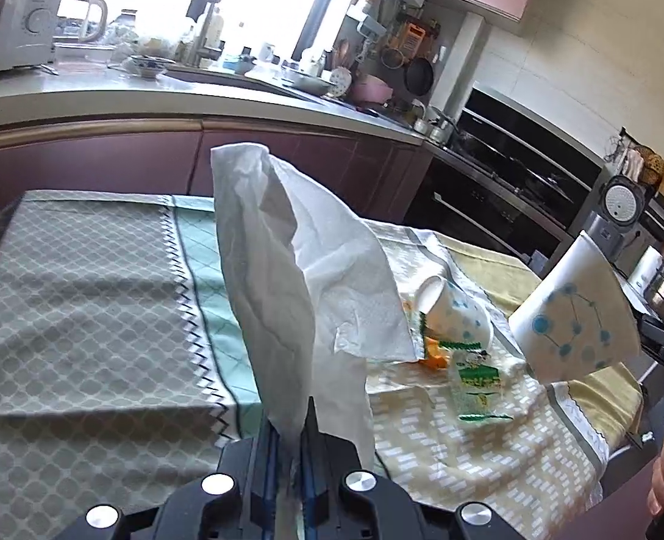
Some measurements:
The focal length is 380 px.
Need depth of the spot at pixel (259, 86) from the camera.
I'd say 123.9 cm.
Can you tell if the spot at pixel (380, 234) is more than 30 cm away from the camera? Yes or no?
yes
What distance is the spot at pixel (353, 91) from the camera at?
Roughly 185.9 cm from the viewpoint.
What depth does the camera see the spot at pixel (224, 63) at?
Roughly 116.3 cm.
Which of the spot at pixel (300, 345) and the spot at pixel (497, 115) is the camera farther from?
The spot at pixel (497, 115) lies farther out.
